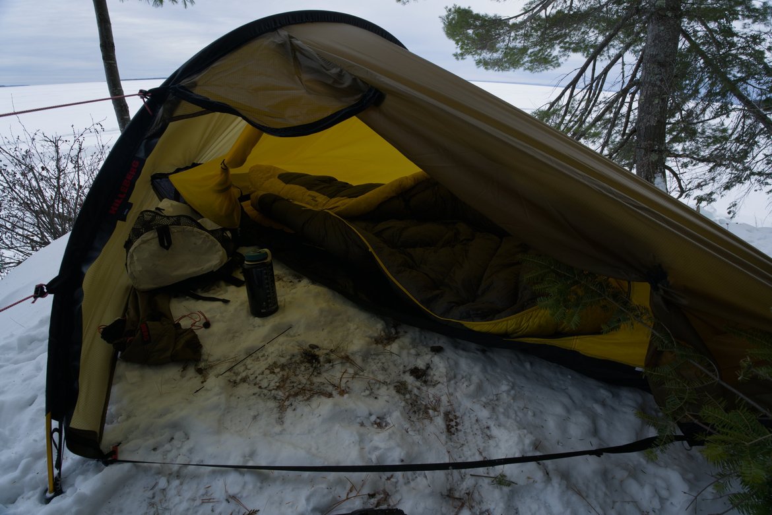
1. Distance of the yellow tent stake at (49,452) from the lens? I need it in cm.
107.8
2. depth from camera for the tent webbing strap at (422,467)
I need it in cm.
107.1
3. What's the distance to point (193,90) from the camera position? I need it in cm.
126.0
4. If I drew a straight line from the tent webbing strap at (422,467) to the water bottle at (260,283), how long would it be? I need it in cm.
80.3
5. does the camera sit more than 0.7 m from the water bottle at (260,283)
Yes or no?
yes
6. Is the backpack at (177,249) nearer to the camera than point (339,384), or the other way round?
point (339,384)
